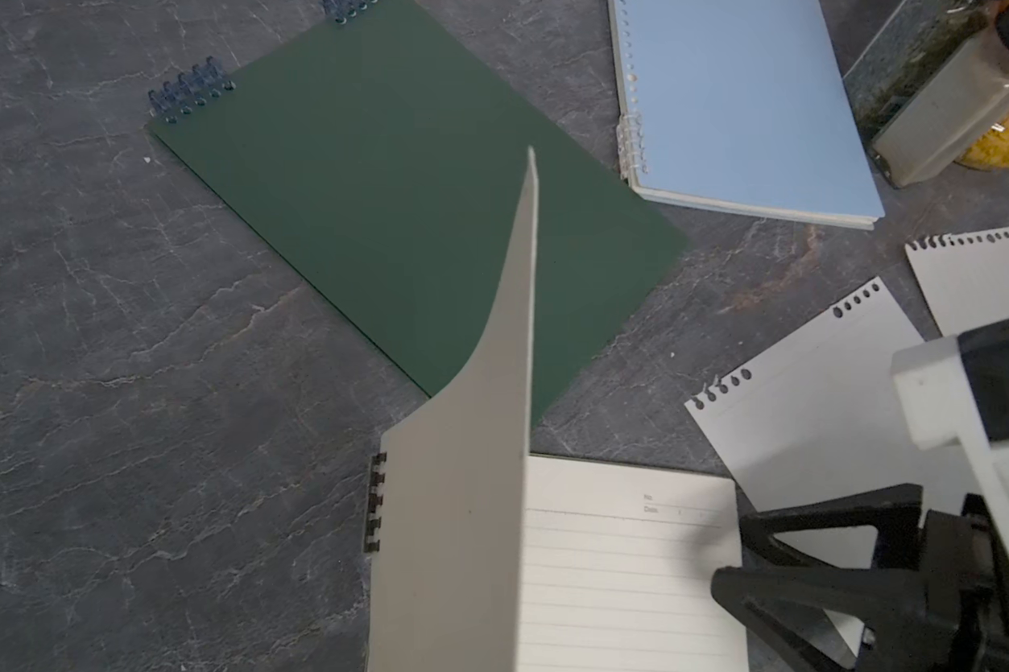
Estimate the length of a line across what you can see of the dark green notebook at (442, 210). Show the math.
Actual size ≈ 26.3 cm
Edges: (270, 53), (597, 352)
Size in pixels = sqrt((597 - 270)^2 + (352 - 53)^2) = 443 px
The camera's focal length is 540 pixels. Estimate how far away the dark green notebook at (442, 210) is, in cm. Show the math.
Depth = focal length * actual size / size in pixels = 540 * 26.3 / 443 = 32.1 cm
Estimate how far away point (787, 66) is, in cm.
41.1
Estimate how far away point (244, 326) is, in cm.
27.5
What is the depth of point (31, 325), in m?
0.26
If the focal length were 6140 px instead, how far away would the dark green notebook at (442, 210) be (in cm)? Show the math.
Depth = focal length * actual size / size in pixels = 6140 * 26.3 / 443 = 364.5 cm
